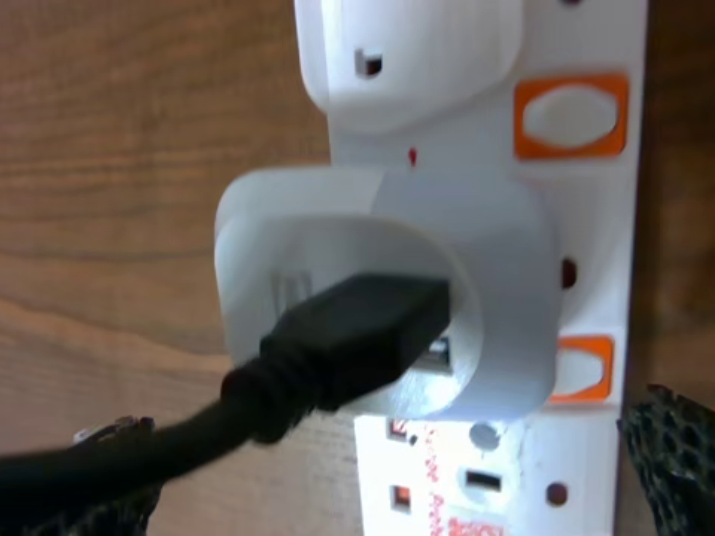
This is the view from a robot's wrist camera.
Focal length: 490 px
Projected onto the approach axis, the distance from the fingertips to the power strip comes to 1.8 centimeters.
Expressed in the hand's own frame, the displacement to the white adapter located at (x=319, y=224) is 0.9 centimeters left, 4.4 centimeters up and 0.5 centimeters forward.
Relative to the jaws, the side-to-side position of the power strip is 2.2 centimeters right.
For the arm to point straight at the power strip, its up/down shift in the gripper's own frame is 2.9 centimeters down.
